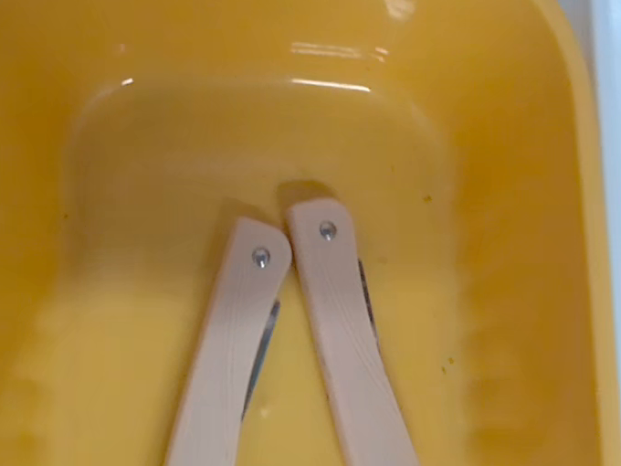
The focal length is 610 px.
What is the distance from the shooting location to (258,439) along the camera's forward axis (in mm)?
188

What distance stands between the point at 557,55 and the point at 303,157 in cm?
8.1

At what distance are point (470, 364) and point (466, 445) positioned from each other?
0.084ft

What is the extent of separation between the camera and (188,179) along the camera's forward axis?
8.16 inches

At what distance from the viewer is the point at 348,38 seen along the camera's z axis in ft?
0.70

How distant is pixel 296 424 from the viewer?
0.627ft

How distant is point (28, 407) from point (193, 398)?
47mm

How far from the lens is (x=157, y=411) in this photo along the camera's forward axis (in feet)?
0.61

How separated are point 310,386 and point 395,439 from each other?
32 millimetres

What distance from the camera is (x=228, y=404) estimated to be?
7.17 inches

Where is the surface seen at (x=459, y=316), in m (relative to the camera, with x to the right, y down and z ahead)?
(0.050, 0.028, 0.209)

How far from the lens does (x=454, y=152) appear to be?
22.3 cm

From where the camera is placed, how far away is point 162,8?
19.3 cm

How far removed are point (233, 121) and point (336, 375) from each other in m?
0.09

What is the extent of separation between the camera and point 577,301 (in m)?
0.17

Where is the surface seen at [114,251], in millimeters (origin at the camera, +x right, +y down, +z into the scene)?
(-64, 7, 200)

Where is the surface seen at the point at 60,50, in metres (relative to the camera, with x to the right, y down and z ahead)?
(-0.074, -0.048, 0.190)
